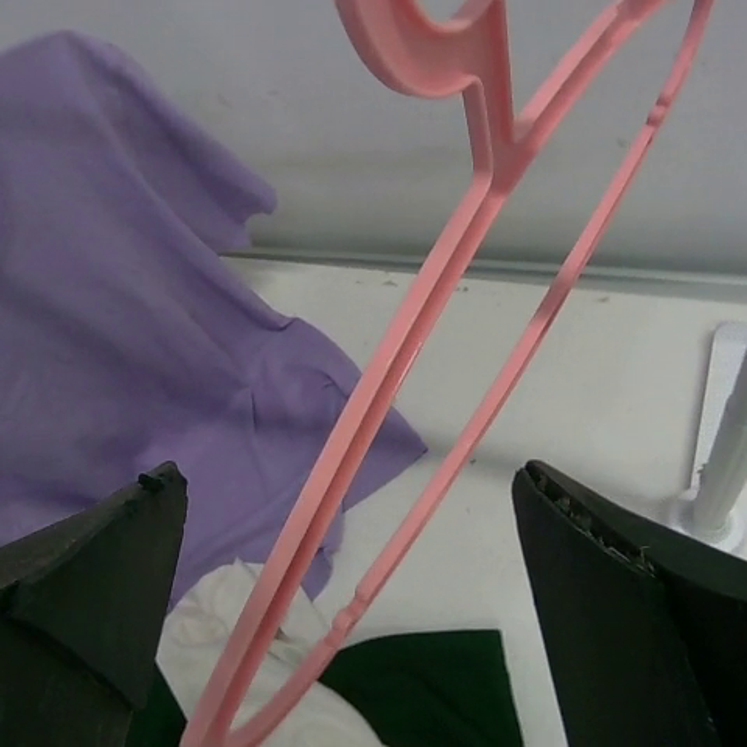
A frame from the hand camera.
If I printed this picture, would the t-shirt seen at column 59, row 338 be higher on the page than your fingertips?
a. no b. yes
b.
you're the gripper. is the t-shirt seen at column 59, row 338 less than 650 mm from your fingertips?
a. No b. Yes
b.
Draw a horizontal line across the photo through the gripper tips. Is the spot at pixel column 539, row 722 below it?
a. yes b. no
a.
